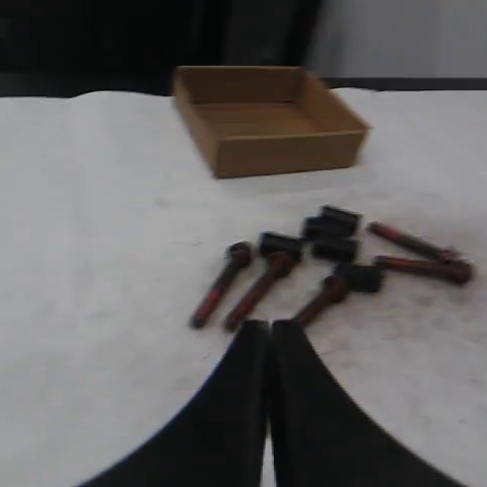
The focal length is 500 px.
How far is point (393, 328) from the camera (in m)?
0.32
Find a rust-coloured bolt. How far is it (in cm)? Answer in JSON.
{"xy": [238, 254], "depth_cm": 33.9}
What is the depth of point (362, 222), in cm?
41.2
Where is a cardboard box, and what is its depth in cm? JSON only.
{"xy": [259, 121], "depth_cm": 52.8}
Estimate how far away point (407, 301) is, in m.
0.34
